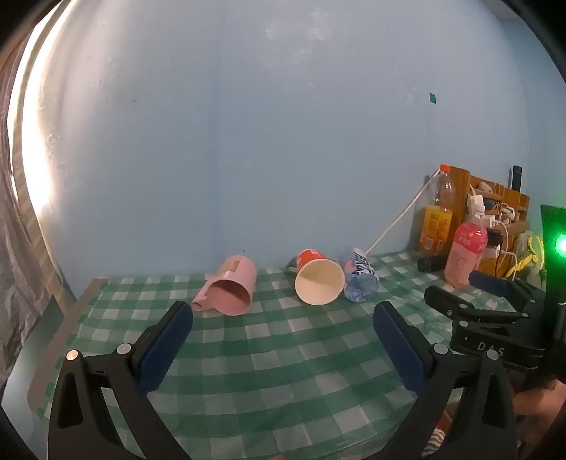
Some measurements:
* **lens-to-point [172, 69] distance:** 11.5 in.
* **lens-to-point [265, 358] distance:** 10.5 in.
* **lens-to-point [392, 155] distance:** 18.2 in.
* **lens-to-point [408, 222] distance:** 21.6 in.
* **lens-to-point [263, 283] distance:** 17.3 in.
